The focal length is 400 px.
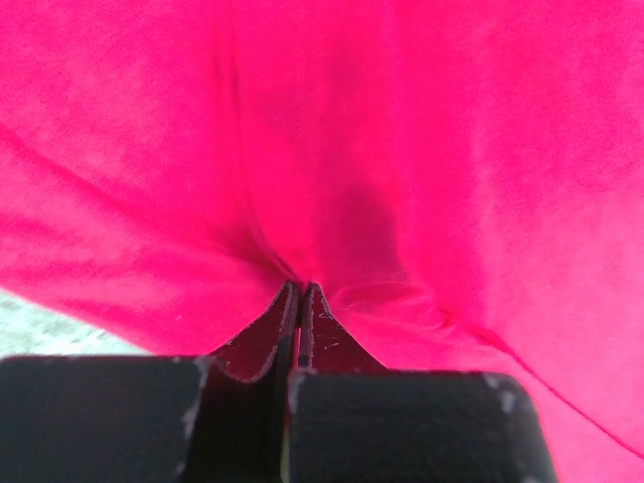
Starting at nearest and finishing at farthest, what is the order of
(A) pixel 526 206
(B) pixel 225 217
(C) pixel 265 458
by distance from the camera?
(C) pixel 265 458 → (B) pixel 225 217 → (A) pixel 526 206

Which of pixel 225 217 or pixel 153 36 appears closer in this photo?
pixel 153 36

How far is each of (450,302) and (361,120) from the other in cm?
9.9

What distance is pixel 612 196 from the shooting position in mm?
176

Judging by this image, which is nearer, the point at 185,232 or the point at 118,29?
the point at 118,29

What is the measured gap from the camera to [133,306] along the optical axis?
6.32 inches

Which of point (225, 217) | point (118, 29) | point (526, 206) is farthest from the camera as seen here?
point (526, 206)

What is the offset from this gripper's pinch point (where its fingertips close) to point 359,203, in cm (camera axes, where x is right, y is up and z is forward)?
(2.1, 3.3, 0.5)

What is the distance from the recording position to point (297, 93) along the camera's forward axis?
13.2 cm

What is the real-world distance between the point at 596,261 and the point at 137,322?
21.9cm

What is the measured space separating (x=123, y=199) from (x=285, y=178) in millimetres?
58

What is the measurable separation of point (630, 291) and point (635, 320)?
1.06 inches

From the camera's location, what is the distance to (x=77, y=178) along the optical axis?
0.434 ft

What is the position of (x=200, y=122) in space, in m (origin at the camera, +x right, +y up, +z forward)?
(-0.040, 0.041, 0.132)

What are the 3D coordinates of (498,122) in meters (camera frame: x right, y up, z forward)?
(0.068, 0.046, 0.149)

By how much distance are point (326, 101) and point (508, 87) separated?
0.07 m

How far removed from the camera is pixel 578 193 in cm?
17.2

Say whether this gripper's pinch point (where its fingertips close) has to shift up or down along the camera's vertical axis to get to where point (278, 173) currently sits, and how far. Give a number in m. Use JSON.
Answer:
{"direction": "up", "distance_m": 0.043}

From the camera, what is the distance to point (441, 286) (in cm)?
18.1

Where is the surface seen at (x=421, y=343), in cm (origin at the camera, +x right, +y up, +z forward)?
(5.1, -5.0, 19.9)

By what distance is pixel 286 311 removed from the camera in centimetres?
11.1

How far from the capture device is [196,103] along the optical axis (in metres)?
0.13

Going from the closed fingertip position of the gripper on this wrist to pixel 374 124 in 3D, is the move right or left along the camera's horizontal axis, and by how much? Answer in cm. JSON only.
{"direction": "right", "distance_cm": 2.5}

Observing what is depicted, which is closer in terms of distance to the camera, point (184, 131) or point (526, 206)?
point (184, 131)

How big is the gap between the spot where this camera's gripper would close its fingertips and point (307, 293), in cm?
1.8

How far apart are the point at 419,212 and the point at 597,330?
148 mm

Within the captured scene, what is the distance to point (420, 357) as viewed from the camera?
206 mm
